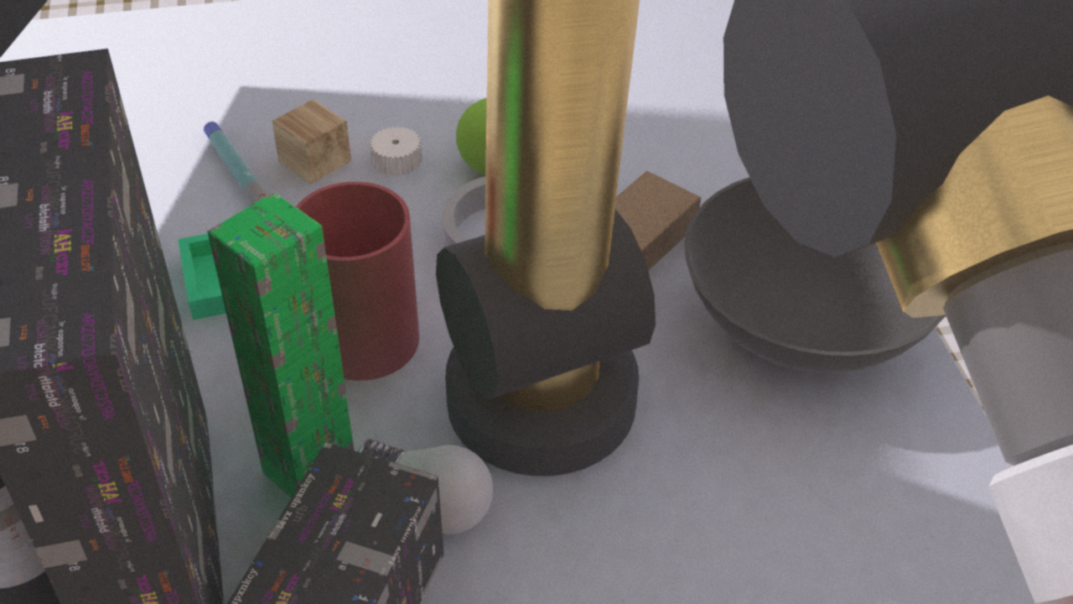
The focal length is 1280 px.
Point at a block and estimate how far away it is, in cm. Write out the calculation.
Pixel: (312, 141)
Edges: (278, 159), (346, 123)
Span in pixels = sqrt((346 - 278)^2 + (159 - 123)^2) = 77 px
True span ≈ 6.2 cm
Depth = focal length * true span / span in pixels = 1280 * 6.2 / 77 = 103.1 cm
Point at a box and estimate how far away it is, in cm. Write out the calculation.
Pixel: (282, 335)
Edges: (235, 355), (336, 332)
Span in pixels = sqrt((336 - 235)^2 + (355 - 332)^2) = 104 px
True span ≈ 5.7 cm
Depth = focal length * true span / span in pixels = 1280 * 5.7 / 104 = 70.2 cm
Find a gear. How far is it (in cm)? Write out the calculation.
Pixel: (396, 151)
Edges: (370, 153), (420, 148)
Span in pixels = sqrt((420 - 370)^2 + (153 - 148)^2) = 50 px
True span ≈ 3.9 cm
Depth = focal length * true span / span in pixels = 1280 * 3.9 / 50 = 99.8 cm
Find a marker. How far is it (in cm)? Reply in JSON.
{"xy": [234, 162], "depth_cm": 97.7}
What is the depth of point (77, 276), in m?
0.50
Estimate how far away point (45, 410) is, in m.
0.48
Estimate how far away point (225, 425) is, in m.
0.81
